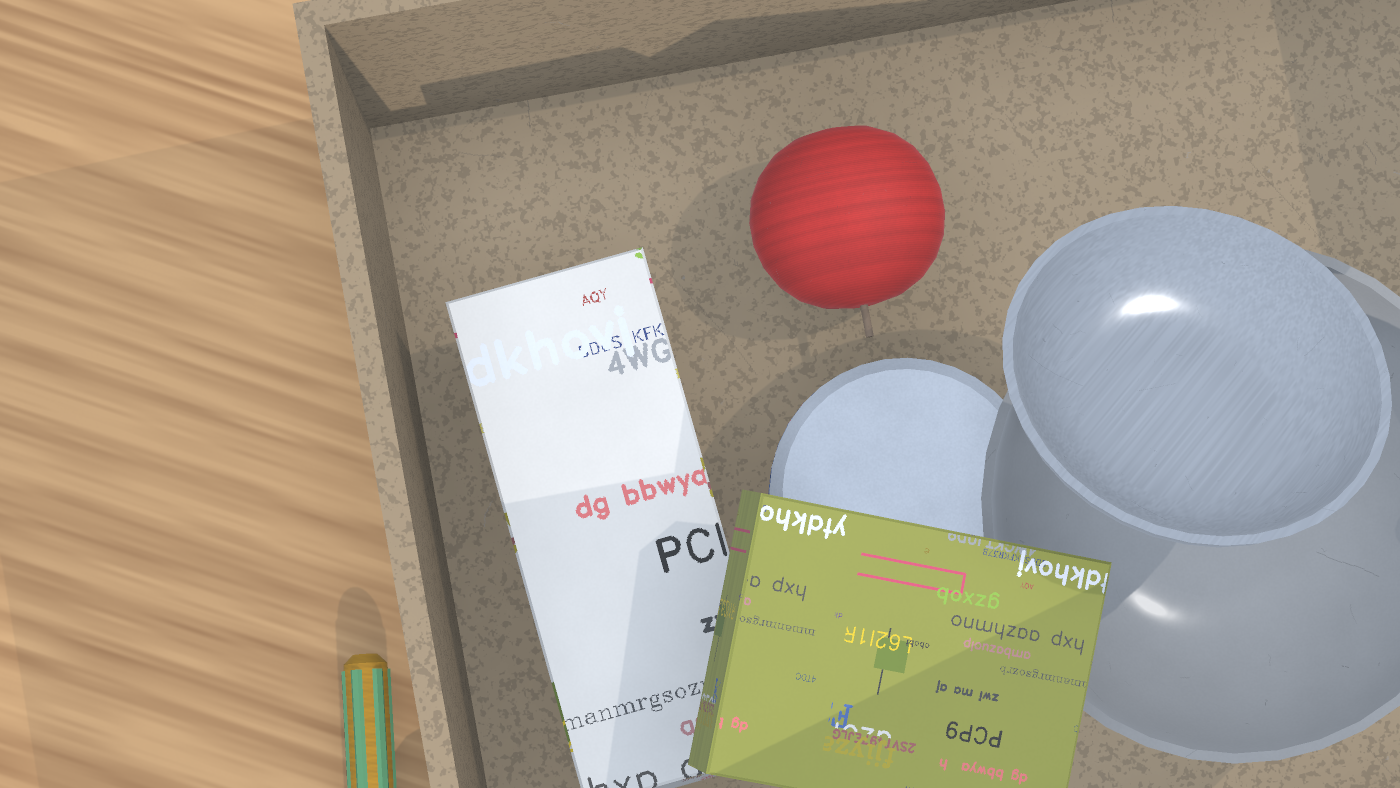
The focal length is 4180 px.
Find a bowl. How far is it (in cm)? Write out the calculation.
Location: (1196, 376)
Endpoints: (1011, 303), (1381, 451)
Span in the image = √((1381 - 1011)² + (451 - 303)²) = 399 px
True span ≈ 11.4 cm
Depth = focal length × true span / span in the image = 4180 × 11.4 / 399 = 119.4 cm
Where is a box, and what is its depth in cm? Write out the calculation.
Location: (894, 654)
Endpoints: (714, 629), (1084, 702)
Span in the image = √((1084 - 714)² + (702 - 629)²) = 377 px
True span ≈ 11.0 cm
Depth = focal length × true span / span in the image = 4180 × 11.0 / 377 = 122.0 cm
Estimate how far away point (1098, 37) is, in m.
1.352
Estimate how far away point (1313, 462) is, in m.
1.208
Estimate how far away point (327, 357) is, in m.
1.343
